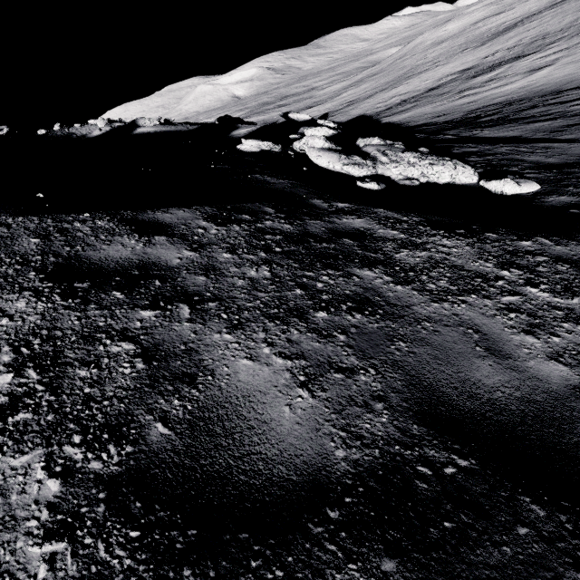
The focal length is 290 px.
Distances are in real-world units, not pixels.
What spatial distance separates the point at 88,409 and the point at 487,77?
114 feet

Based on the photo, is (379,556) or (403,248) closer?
(379,556)

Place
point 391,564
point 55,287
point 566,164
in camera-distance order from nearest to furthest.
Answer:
point 391,564 < point 55,287 < point 566,164

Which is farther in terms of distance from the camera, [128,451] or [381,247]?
[381,247]

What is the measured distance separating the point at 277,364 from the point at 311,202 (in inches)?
125

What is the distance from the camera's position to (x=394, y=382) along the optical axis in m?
1.98

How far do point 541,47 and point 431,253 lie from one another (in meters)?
35.1

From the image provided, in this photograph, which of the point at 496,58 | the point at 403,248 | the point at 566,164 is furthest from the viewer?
the point at 496,58

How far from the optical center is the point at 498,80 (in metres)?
22.8

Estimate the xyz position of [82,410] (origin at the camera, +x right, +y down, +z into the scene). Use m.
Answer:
(-1.20, 0.70, 1.69)

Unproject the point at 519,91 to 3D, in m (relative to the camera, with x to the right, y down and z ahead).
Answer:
(14.69, -12.72, 18.55)

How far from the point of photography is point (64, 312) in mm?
2260

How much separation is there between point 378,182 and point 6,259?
569 cm

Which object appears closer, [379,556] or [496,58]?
[379,556]

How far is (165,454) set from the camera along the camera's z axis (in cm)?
154

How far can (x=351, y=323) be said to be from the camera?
2.41 metres

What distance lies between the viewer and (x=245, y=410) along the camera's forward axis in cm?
175

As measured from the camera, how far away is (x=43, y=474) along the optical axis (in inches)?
56.3

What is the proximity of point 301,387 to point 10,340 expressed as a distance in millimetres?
2047

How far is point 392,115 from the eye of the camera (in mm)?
27438

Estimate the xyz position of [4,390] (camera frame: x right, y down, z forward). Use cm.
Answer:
(-172, 60, 175)

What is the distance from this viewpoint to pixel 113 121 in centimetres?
2389

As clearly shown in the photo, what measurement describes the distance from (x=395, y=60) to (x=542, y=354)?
7857cm
